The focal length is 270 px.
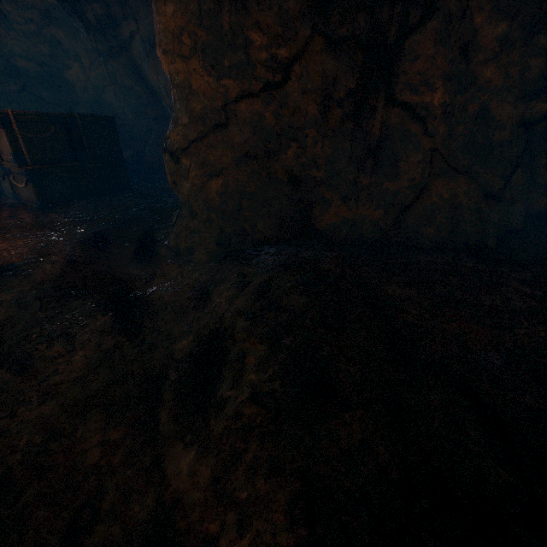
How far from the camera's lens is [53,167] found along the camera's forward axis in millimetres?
5453

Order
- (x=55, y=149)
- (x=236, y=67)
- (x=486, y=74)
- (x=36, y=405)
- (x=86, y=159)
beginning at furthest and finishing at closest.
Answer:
(x=86, y=159)
(x=55, y=149)
(x=486, y=74)
(x=236, y=67)
(x=36, y=405)

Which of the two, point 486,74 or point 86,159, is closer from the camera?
point 486,74

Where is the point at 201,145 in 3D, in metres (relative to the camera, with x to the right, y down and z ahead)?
(-0.87, -1.53, 3.28)

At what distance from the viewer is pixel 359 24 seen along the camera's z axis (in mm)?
3332

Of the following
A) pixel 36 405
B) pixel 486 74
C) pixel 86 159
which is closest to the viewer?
pixel 36 405

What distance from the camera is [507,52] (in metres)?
3.91

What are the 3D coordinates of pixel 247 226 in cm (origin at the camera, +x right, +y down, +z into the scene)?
(-32, -57, 334)

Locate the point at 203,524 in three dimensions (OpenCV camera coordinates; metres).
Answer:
(-0.31, 1.11, 1.21)

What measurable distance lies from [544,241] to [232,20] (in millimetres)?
5264

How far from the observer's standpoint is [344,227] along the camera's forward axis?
404cm

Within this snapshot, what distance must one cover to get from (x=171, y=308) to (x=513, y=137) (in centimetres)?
616

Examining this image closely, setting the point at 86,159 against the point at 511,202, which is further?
the point at 86,159

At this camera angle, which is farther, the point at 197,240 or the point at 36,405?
the point at 197,240

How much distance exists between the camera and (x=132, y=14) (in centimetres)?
700

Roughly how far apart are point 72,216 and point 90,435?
4882mm

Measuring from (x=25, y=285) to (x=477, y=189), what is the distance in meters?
6.03

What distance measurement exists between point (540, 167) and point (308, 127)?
4.98 meters

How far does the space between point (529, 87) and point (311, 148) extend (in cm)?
374

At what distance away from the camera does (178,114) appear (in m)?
3.42

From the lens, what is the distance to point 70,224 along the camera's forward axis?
4754 millimetres

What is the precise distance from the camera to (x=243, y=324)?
214 centimetres

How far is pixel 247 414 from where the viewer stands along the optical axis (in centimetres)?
149
